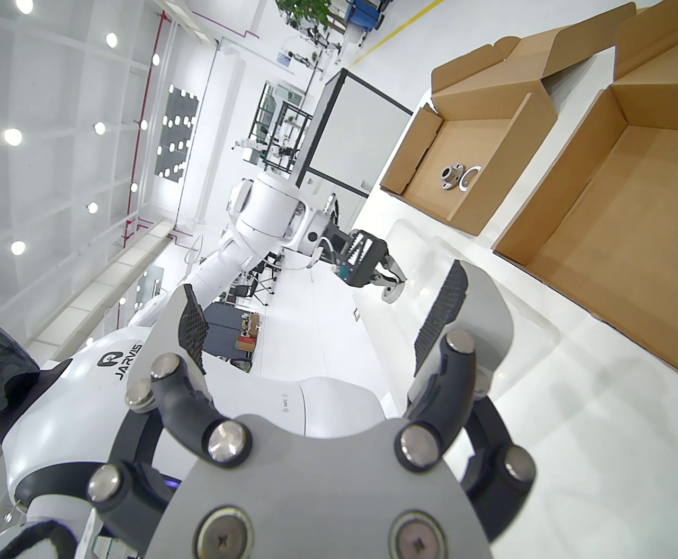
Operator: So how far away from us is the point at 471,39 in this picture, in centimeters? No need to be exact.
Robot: around 175 cm
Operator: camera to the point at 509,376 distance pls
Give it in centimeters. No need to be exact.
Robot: around 31 cm
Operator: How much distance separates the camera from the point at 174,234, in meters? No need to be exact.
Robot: around 6.09 m
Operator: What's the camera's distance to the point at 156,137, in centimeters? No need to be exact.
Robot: around 532 cm
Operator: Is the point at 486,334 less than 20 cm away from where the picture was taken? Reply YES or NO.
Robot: YES
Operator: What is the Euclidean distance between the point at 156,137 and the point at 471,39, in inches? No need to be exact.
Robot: around 238 in
